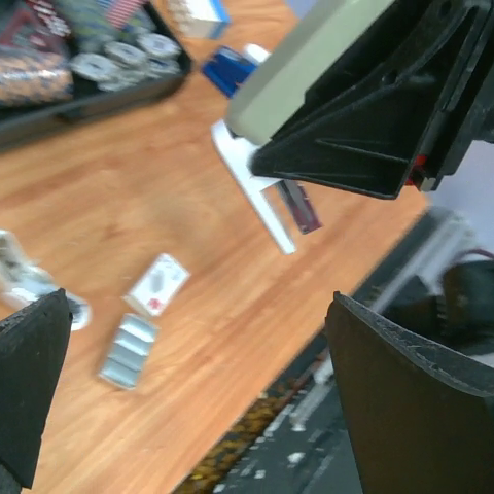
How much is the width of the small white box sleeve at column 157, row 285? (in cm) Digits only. 3.1
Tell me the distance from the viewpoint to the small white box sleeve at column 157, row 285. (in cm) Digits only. 38.6
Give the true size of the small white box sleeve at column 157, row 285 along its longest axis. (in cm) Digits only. 5.9
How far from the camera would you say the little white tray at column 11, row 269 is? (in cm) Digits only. 30.9
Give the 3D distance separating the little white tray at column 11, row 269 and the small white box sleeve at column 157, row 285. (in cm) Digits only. 12.3
